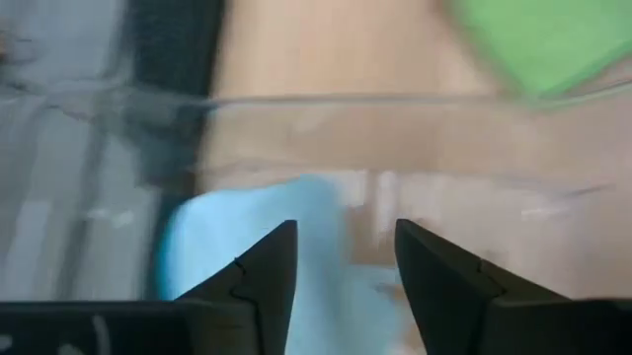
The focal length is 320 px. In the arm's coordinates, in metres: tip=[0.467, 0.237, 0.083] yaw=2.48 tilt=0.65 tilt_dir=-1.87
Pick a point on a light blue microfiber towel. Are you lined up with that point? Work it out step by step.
Light blue microfiber towel: at (346, 321)
Going straight down, the gripper lands at: (372, 245)
Offset right in the picture: about -0.016 m
Offset up in the picture: about -0.041 m
Picture right, in the arm's axes = (cos(yaw), sin(yaw)) = (cos(2.48), sin(2.48)) = (-0.789, 0.614)
Picture up, in the arm's axes = (-sin(yaw), cos(yaw)) = (-0.614, -0.789)
Move = offset right * picture right + offset up * picture up = -0.016 * (-0.789, 0.614) + (-0.041) * (-0.614, -0.789) = (0.038, 0.023) m
Target = tip + move = (0.467, 0.237) + (0.038, 0.023) = (0.505, 0.260) m
Length of the move = sqrt(0.038^2 + 0.023^2) = 0.044 m
Lined up (within 0.02 m)? 0.044 >= 0.02, so no
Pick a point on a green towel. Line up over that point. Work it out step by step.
Green towel: at (551, 39)
Going straight down, the gripper lands at: (372, 245)
Offset right in the picture: about 0.103 m
Offset up in the picture: about 0.108 m
Picture right, in the arm's axes = (cos(yaw), sin(yaw)) = (cos(2.48), sin(2.48)) = (-0.789, 0.614)
Picture up, in the arm's axes = (-sin(yaw), cos(yaw)) = (-0.614, -0.789)
Move = offset right * picture right + offset up * picture up = 0.103 * (-0.789, 0.614) + 0.108 * (-0.614, -0.789) = (-0.148, -0.022) m
Target = tip + move = (0.467, 0.237) + (-0.148, -0.022) = (0.319, 0.215) m
Length of the move = sqrt((-0.148)^2 + (-0.022)^2) = 0.150 m
Lined up before moving (within 0.02 m)? 0.150 >= 0.02, so no
